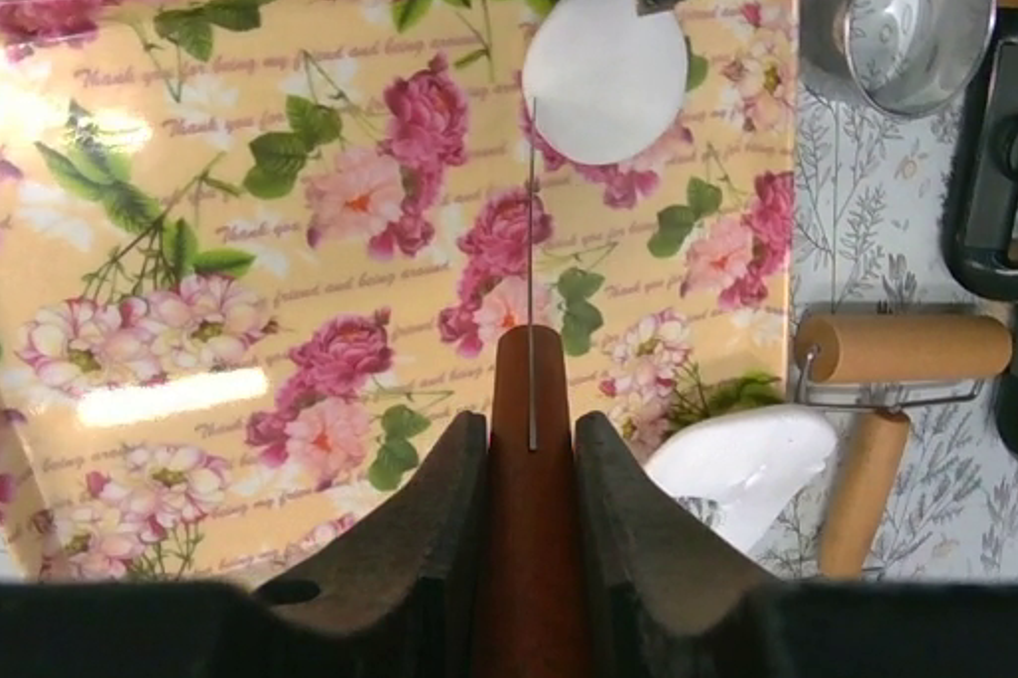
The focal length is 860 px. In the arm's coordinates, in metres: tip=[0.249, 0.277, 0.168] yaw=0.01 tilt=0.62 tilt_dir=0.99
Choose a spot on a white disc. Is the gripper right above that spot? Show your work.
White disc: at (606, 54)
Spot straight below the gripper: (530, 425)
Offset right in the image ≈ 0.088 m
Offset up in the image ≈ 0.050 m
Image right, in the arm's axes = (cos(yaw), sin(yaw)) = (cos(0.01), sin(0.01)) = (1.000, 0.010)
Image up, in the arm's axes = (-sin(yaw), cos(yaw)) = (-0.010, 1.000)
Move = offset right × image right + offset up × image up = 0.088 × (1.000, 0.010) + 0.050 × (-0.010, 1.000) = (0.087, 0.051) m
New position = tip + move = (0.249, 0.277) + (0.087, 0.051) = (0.336, 0.328) m
Length of the move = √(0.087² + 0.051²) = 0.101 m
Lined up (within 0.02 m)? 0.101 ≥ 0.02, so no
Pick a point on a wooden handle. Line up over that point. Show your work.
Wooden handle: at (870, 468)
Spot straight below the gripper: (530, 425)
Offset right in the image ≈ 0.227 m
Offset up in the image ≈ -0.140 m
Image right, in the arm's axes = (cos(yaw), sin(yaw)) = (cos(0.01), sin(0.01)) = (1.000, 0.010)
Image up, in the arm's axes = (-sin(yaw), cos(yaw)) = (-0.010, 1.000)
Move = offset right × image right + offset up × image up = 0.227 × (1.000, 0.010) + (-0.140) × (-0.010, 1.000) = (0.228, -0.138) m
New position = tip + move = (0.249, 0.277) + (0.228, -0.138) = (0.477, 0.139) m
Length of the move = √(0.228² + (-0.138)²) = 0.267 m
Lined up before the move (within 0.02 m)? 0.267 ≥ 0.02, so no
